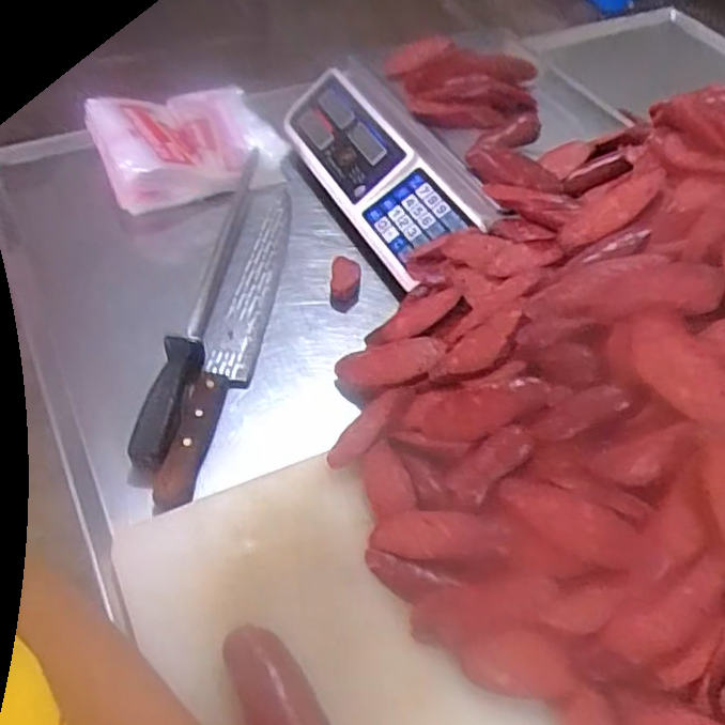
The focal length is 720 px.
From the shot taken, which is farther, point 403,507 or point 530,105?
point 530,105

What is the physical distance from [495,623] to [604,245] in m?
0.304

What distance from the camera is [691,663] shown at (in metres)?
0.418

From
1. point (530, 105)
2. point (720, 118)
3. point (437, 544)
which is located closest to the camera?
point (437, 544)

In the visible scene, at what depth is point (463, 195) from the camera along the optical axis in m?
0.692

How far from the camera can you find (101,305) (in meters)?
0.710

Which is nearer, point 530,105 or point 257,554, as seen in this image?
point 257,554

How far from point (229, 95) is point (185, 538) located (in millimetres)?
552

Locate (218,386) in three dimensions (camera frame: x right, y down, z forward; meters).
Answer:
(-0.127, 0.021, 0.630)

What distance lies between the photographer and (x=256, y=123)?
82.4 cm

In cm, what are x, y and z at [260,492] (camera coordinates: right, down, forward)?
(-7.7, 9.8, 54.1)

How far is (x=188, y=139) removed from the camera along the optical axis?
80.6 cm

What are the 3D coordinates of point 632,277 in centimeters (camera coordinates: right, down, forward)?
(20.2, -6.4, 53.6)

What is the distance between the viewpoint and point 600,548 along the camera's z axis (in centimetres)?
46.6

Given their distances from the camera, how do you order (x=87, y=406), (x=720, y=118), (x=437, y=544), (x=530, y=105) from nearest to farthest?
1. (x=437, y=544)
2. (x=720, y=118)
3. (x=87, y=406)
4. (x=530, y=105)

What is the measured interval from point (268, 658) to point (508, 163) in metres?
0.479

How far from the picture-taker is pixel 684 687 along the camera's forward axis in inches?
16.47

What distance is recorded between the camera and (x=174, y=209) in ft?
2.520

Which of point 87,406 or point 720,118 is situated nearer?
point 720,118

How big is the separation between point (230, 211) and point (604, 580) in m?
0.533

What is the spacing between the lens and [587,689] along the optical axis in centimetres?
44.1

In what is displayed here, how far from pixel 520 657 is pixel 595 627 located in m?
0.051

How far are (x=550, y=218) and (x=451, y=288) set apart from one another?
105 mm
